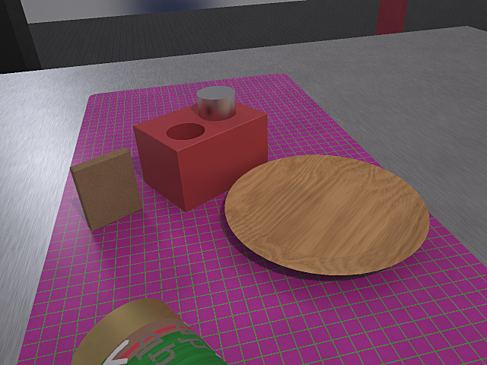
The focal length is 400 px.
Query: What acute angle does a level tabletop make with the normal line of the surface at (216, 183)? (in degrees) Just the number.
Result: 0
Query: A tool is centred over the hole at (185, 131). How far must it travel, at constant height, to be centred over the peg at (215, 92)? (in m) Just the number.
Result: 0.038
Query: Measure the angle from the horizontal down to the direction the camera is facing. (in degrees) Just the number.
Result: 33
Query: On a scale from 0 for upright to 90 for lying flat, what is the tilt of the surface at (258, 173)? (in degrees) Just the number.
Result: 64
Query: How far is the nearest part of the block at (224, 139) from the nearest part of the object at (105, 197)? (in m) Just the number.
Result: 0.021
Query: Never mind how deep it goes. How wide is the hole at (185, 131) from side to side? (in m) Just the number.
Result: 0.028
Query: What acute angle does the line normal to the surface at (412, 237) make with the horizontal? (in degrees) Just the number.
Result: 65
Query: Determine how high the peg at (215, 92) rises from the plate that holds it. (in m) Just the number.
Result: 0.017
